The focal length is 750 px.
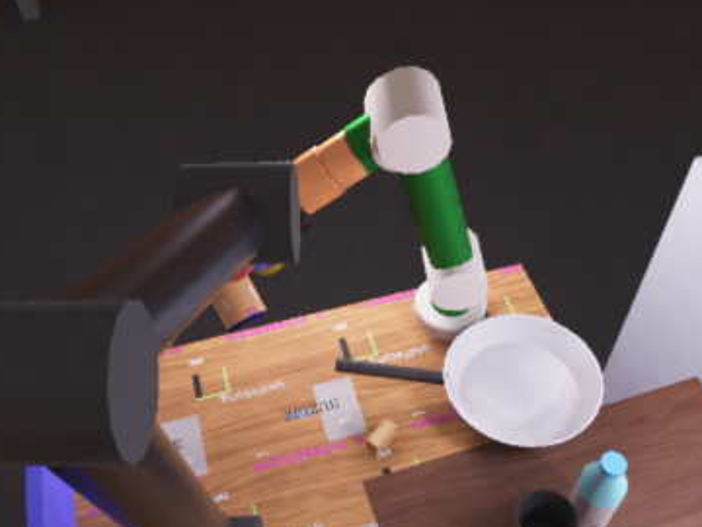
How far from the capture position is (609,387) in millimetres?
1766

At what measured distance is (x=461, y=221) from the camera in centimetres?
109.3

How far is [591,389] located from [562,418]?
63mm

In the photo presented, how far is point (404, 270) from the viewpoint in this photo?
2580 millimetres

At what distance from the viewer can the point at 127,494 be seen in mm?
496

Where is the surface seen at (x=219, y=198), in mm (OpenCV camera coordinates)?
(-107, -53, 621)

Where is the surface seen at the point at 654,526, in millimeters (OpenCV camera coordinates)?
(422, 364, 1026)

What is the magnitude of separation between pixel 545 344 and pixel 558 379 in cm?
6.5

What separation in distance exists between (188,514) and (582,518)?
598 millimetres

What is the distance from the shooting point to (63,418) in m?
0.371

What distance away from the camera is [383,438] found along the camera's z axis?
1.102m

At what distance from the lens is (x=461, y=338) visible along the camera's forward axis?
1.197m

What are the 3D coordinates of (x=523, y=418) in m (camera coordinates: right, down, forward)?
(0.264, 0.237, 1.140)

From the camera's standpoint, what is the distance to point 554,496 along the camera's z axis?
987 millimetres

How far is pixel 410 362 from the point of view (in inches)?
48.05

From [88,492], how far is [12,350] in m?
0.149
